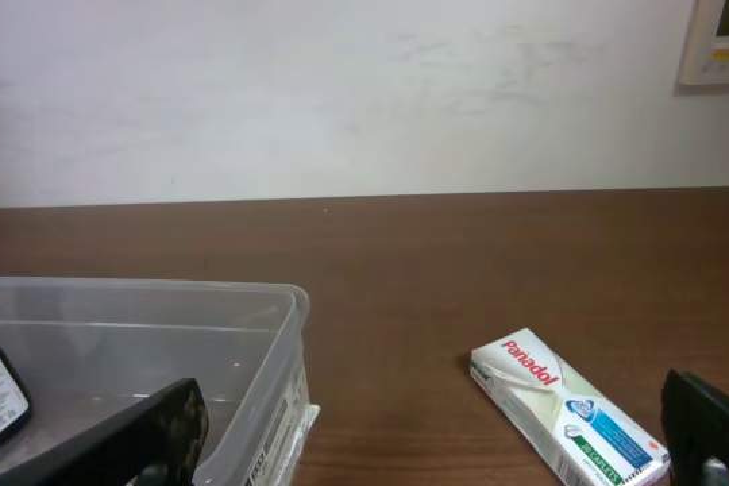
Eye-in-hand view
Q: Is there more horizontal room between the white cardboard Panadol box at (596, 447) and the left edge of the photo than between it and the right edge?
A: yes
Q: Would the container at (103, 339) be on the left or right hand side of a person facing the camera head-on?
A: right
